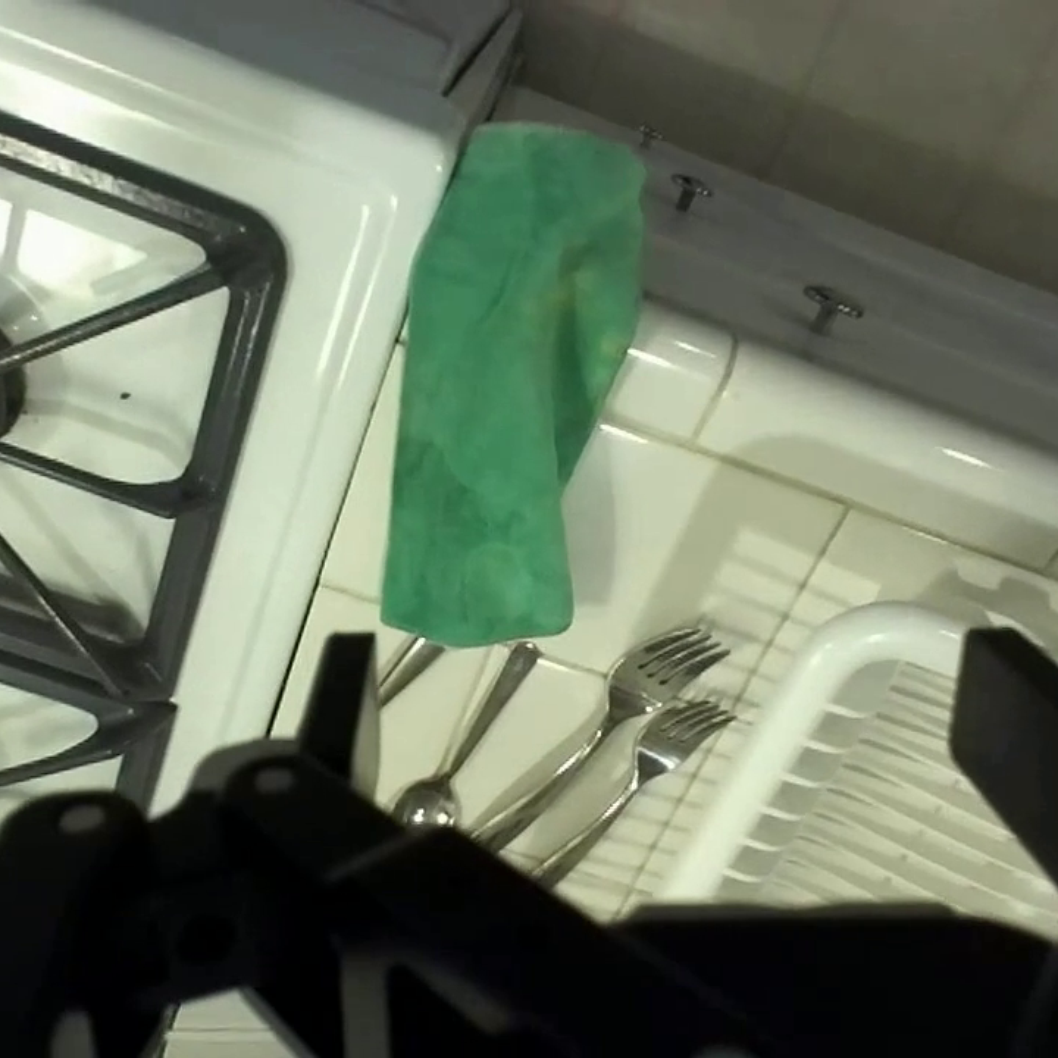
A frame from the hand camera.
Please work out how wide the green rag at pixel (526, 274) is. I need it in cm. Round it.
8
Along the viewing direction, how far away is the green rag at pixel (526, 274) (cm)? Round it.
38
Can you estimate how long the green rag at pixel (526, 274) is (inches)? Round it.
8
